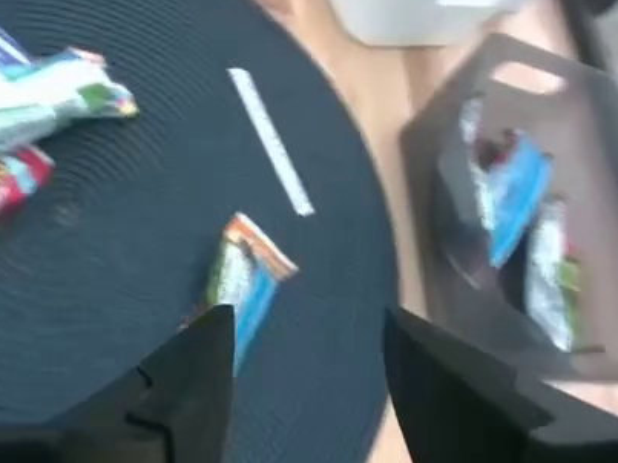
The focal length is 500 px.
Prompt: What's the distance from my viewpoint to the point at 36,318, in cm? Return JSON.
Response: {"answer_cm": 19.7}

Prompt: Which one is more in the foreground, the lone blue-ended bar at 244,285 or the point at 282,31? Return JSON.
Response: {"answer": "lone blue-ended bar at 244,285"}

Prompt: What's the camera's distance to the point at 419,49, in cm? Return JSON.
Response: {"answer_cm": 39.0}

Prompt: Tell me the distance from the viewpoint to the point at 292,227. Give it in cm. Return JSON.
Response: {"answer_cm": 27.5}

Prompt: Please tell me the depth of the point at 327,433 as seen from the camera. Give it in cm. Return JSON.
Response: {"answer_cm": 24.2}

Prompt: Which is the far one, the point at 558,296 or the point at 26,353? Return JSON.
Response: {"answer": "point at 558,296"}

